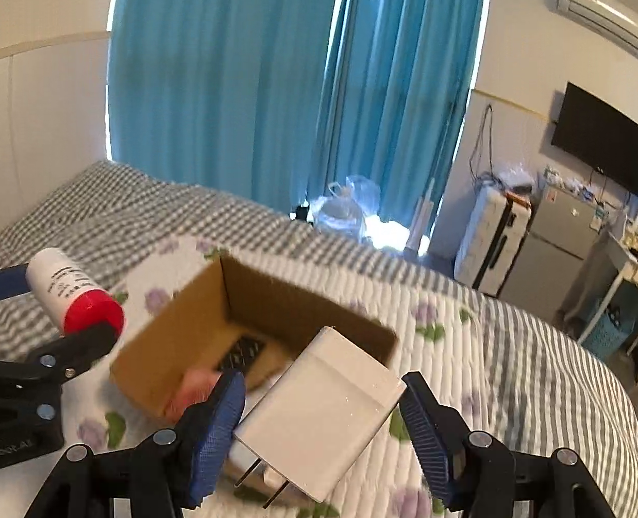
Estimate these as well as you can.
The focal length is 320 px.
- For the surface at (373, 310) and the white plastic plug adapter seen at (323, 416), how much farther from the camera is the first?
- 36.4 centimetres
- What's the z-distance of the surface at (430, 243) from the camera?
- 214.6 centimetres
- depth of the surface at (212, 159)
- 136.9 centimetres
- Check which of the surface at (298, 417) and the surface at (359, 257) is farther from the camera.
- The surface at (359, 257)
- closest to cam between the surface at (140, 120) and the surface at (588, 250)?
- The surface at (140, 120)
